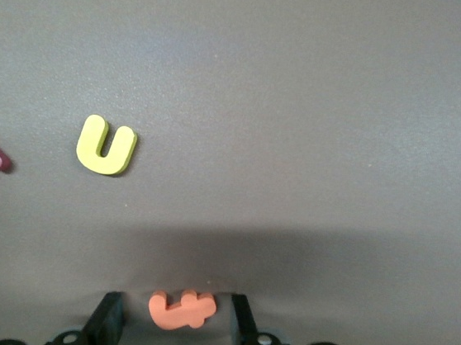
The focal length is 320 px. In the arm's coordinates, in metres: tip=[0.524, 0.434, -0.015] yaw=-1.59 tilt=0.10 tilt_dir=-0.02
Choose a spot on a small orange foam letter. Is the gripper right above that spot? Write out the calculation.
Small orange foam letter: pixel (193, 308)
Going straight down, the gripper lands at: (177, 310)
Error right in the picture: about 0.008 m
Error up in the picture: about 0.006 m
Picture right, in the arm's axes = (cos(yaw), sin(yaw)) = (cos(-1.59), sin(-1.59)) = (-0.019, -1.000)
Picture up, in the arm's axes = (-sin(yaw), cos(yaw)) = (1.000, -0.019)
Move = error right * picture right + error up * picture up = 0.008 * (-0.019, -1.000) + 0.006 * (1.000, -0.019) = (0.006, -0.008) m
Goal = tip + move = (0.524, 0.434) + (0.006, -0.008) = (0.530, 0.426) m
Length of the move = sqrt(0.006^2 + (-0.008)^2) = 0.010 m
Lined up (within 0.02 m)? 0.010 < 0.02, so yes
